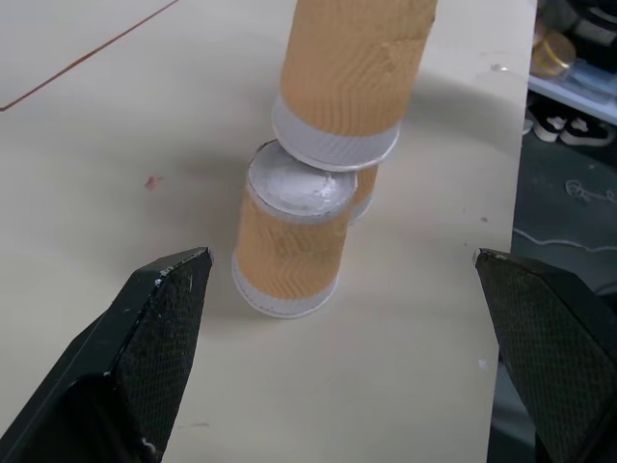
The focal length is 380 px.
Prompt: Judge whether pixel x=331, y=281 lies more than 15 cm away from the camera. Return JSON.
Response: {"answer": true}

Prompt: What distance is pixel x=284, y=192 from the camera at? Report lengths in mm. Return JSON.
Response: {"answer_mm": 171}

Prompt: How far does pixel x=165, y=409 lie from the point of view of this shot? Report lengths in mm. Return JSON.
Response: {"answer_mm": 72}

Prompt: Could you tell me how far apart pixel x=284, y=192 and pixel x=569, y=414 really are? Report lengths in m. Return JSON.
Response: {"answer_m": 0.129}

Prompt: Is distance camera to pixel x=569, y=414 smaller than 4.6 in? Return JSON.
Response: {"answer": true}

